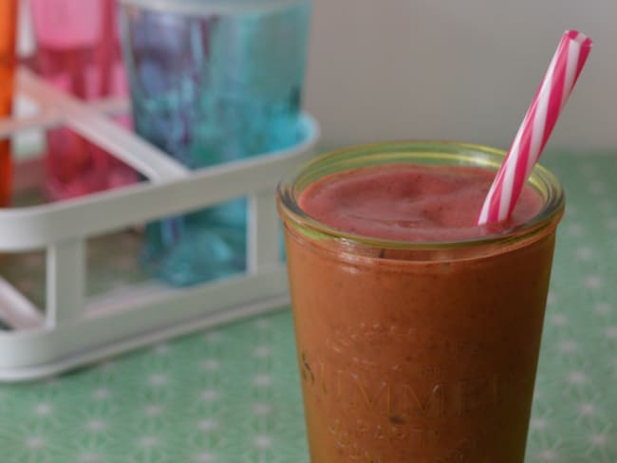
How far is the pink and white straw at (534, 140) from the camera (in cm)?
45.2
